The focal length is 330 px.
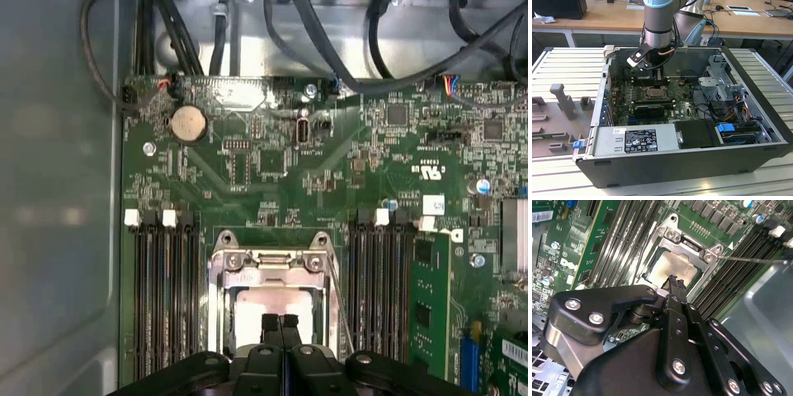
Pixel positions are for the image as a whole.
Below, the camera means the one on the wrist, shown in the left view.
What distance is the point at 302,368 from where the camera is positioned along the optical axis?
0.099 m

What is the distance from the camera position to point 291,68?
206 mm

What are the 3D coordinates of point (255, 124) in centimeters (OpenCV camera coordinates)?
(-0.4, -4.6, 19.3)

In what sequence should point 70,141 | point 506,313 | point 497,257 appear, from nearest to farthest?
point 70,141 → point 506,313 → point 497,257

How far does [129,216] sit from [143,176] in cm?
2.9

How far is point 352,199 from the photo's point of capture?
19.3cm

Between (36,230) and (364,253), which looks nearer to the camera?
(36,230)

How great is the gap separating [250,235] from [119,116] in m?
0.103

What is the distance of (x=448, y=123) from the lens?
0.194 meters

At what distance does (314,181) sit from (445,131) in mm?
81

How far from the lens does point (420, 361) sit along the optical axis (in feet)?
0.571

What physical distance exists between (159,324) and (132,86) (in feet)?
0.462

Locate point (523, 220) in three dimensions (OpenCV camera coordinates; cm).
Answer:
(14.7, 1.1, 18.2)

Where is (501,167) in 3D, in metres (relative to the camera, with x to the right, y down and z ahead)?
(0.143, -0.021, 0.193)

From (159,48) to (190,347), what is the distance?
186 mm

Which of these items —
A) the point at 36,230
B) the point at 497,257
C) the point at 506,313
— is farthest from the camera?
the point at 497,257

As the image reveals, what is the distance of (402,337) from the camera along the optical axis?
18.9 cm

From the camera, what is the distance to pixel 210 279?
190 millimetres

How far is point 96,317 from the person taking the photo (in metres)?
0.170

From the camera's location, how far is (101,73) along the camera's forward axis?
173 mm

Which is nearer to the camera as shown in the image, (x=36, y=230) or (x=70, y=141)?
(x=36, y=230)

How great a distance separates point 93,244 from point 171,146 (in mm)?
69

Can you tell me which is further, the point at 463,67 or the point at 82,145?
the point at 463,67
